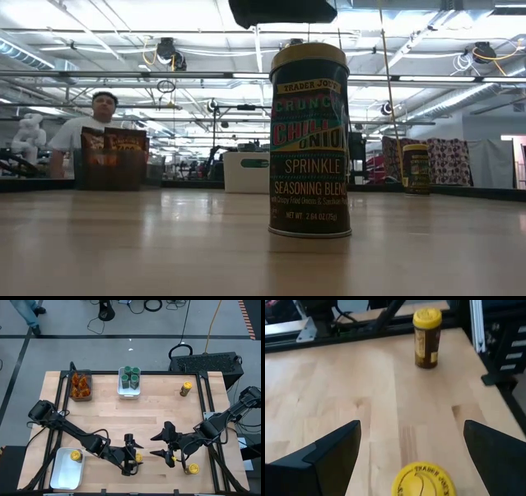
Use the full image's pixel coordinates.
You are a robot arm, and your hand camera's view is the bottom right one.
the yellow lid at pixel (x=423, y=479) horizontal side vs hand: Right.
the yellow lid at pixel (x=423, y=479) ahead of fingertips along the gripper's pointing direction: 0.8 cm.
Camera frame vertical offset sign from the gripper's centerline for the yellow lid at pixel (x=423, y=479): Down.
